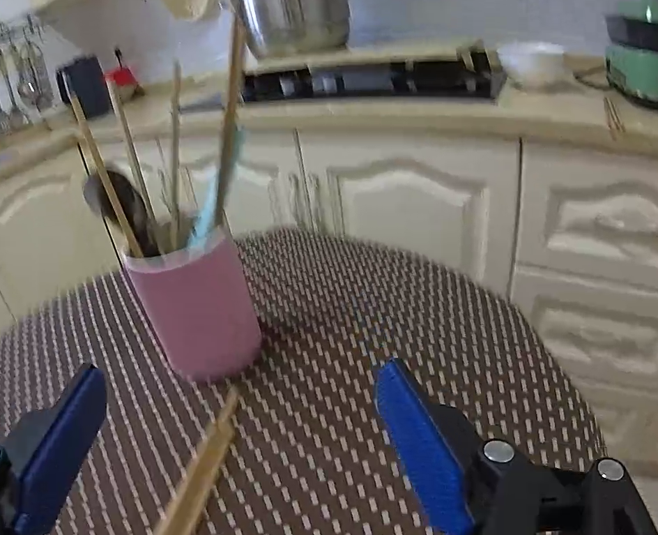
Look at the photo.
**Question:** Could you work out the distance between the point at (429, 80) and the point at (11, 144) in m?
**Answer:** 1.52

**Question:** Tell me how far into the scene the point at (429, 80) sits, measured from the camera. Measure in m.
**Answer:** 0.84

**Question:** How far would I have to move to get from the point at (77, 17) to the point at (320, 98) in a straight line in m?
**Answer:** 1.51

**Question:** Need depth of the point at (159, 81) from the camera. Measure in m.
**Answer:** 1.60

